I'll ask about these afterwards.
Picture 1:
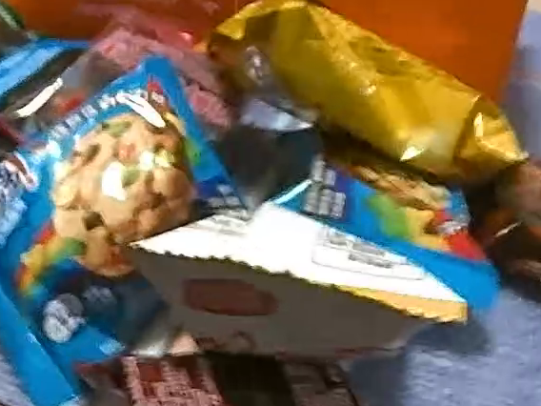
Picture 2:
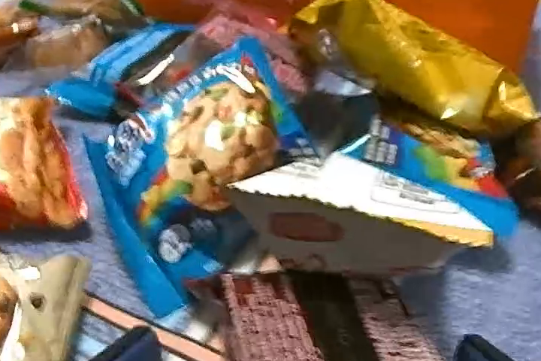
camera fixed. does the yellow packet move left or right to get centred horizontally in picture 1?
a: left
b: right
a
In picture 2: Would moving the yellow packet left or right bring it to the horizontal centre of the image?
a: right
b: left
b
